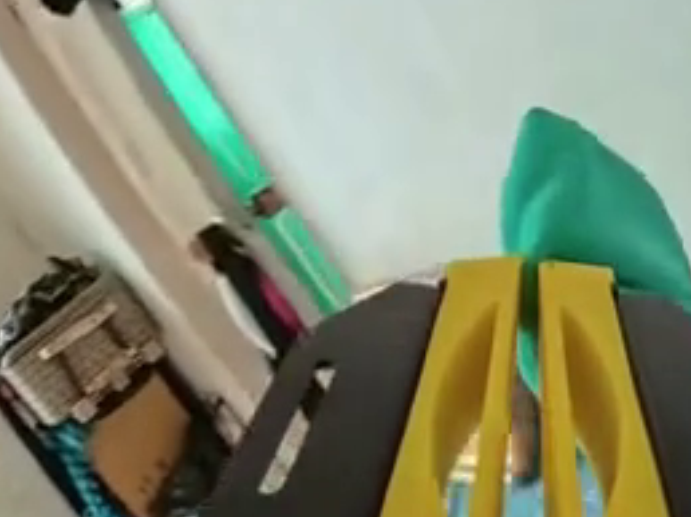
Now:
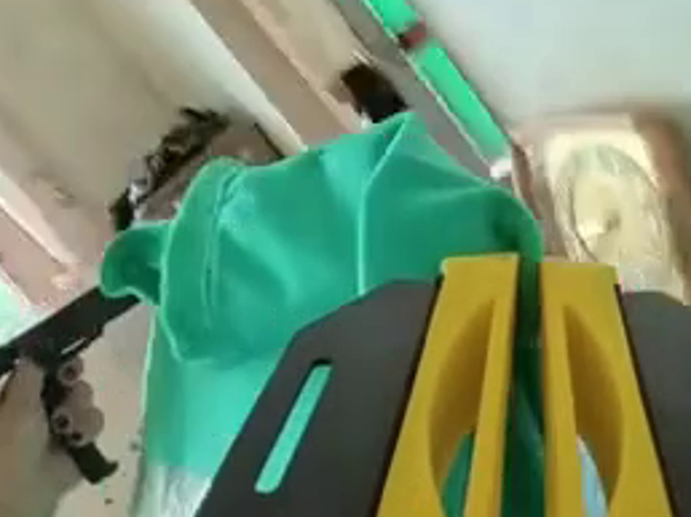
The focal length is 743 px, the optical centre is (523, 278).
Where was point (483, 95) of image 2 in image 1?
[331, 256]
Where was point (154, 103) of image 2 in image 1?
[24, 249]
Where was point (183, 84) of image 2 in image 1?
[53, 233]
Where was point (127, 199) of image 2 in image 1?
out of view
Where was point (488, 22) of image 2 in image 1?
[333, 191]
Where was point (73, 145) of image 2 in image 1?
out of view
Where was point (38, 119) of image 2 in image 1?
out of view
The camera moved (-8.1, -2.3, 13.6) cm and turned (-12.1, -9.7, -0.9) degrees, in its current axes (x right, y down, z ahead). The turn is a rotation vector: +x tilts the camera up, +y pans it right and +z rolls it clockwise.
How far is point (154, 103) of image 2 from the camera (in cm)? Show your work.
Same point in image 1: (24, 249)
Lens distortion: too large to triangulate
Depth ≈ 339.6 cm
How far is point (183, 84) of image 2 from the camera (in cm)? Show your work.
Same point in image 1: (53, 233)
Lens distortion: too large to triangulate
Depth ≈ 312.3 cm
